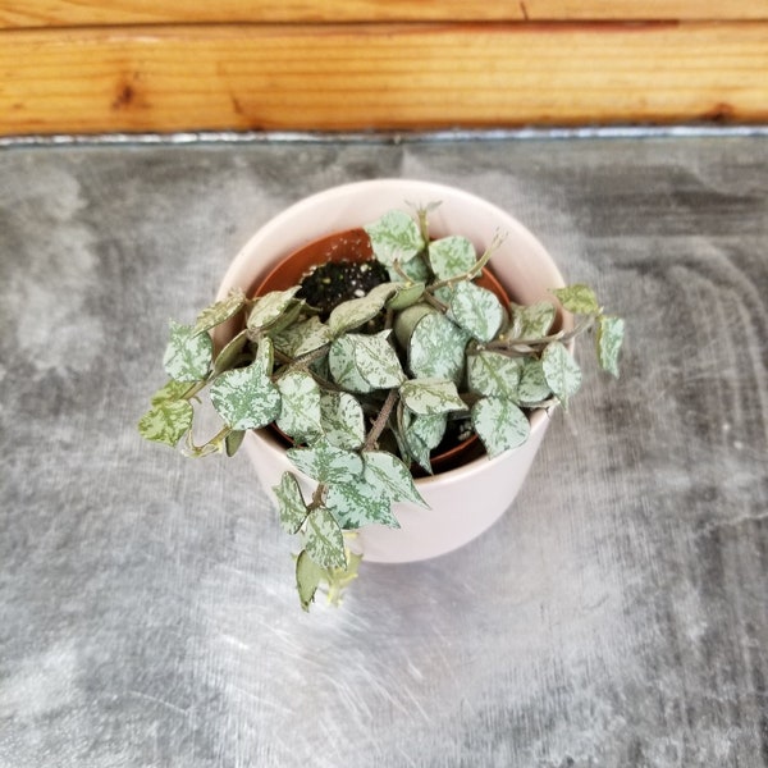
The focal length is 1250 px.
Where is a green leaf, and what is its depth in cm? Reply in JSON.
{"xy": [327, 462], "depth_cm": 39.1}
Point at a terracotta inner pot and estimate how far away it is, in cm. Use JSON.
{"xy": [364, 254], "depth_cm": 48.3}
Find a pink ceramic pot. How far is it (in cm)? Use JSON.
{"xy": [521, 279], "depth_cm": 46.6}
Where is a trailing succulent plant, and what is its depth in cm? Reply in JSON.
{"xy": [376, 383], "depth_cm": 39.8}
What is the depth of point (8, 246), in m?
0.59
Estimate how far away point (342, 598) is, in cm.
51.0
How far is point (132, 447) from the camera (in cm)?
54.2
